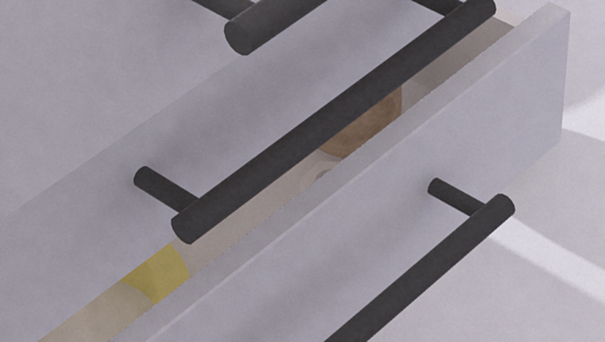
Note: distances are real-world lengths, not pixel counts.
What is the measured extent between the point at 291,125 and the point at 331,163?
0.13 meters

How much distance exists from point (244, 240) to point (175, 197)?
0.08m

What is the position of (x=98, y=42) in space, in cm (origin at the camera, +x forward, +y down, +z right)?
(46.9, -3.6, -5.7)

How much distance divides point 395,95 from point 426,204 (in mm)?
74

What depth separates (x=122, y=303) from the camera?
71.0 cm

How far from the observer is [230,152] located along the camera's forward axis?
604mm

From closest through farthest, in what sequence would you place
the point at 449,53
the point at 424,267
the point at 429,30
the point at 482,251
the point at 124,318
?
1. the point at 429,30
2. the point at 424,267
3. the point at 124,318
4. the point at 449,53
5. the point at 482,251

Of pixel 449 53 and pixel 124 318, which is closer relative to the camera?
pixel 124 318

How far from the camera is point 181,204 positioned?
21.85 inches

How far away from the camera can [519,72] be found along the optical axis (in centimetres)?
71.7

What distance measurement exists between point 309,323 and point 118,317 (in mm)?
86

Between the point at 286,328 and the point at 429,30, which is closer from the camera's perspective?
the point at 429,30

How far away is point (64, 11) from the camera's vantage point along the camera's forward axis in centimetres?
45.3

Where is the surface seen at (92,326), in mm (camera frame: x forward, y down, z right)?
(701, 66, -88)

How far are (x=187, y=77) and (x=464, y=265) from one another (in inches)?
15.78

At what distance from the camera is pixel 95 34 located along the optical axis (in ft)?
1.53

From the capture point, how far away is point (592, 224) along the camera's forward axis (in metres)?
0.90

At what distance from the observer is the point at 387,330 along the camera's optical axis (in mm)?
849

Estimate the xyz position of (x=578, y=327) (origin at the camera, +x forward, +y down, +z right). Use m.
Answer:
(0.845, 0.079, 0.140)

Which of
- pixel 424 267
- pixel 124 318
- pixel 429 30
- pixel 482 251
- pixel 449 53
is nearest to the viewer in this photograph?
pixel 429 30

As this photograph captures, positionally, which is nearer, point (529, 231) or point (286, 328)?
point (286, 328)

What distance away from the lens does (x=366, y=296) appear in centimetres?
70.0

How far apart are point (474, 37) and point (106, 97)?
31.6cm
